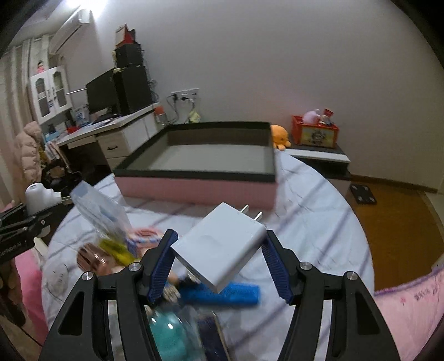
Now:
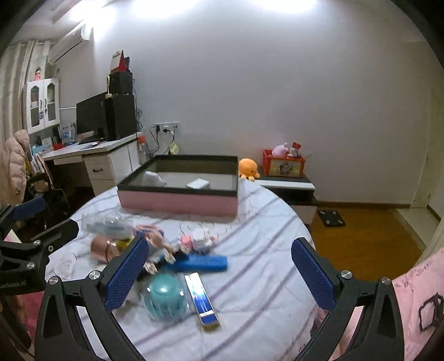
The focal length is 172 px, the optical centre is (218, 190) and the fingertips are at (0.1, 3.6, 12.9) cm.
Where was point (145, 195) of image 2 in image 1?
[149, 181]
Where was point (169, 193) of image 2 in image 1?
[180, 178]
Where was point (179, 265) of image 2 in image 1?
[187, 298]
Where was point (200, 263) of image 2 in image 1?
[219, 296]
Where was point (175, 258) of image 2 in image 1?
[180, 292]
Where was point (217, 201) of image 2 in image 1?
[247, 188]
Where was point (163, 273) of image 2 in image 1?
[163, 312]
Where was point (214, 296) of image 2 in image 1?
[237, 345]
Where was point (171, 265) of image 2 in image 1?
[174, 302]
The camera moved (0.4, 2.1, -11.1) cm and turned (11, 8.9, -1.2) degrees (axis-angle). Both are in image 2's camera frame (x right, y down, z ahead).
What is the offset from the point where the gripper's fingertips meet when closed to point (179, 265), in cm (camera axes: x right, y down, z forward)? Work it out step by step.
Match in image 1: (187, 298)
Lens distortion: too large to triangulate
Estimated depth ≈ 22.2 cm
Right of the camera ≈ -5.6 cm
Down from the camera ≈ 10.6 cm
Offset = (right, down, depth) − fingertips = (-5.6, 10.6, 22.2) − (0.1, 3.6, 12.9) = (-5.7, 7.0, 9.3) cm
Between the fingers? no
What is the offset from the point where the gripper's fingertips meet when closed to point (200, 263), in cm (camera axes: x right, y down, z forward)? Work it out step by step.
Match in image 1: (219, 296)
Lens distortion: too large to triangulate
Estimated depth ≈ 22.6 cm
Right of the camera ≈ -2.5 cm
Down from the camera ≈ 10.4 cm
Offset = (right, down, depth) − fingertips = (-2.5, 10.4, 22.6) − (0.1, 3.6, 12.9) = (-2.6, 6.8, 9.7) cm
Between the fingers? no
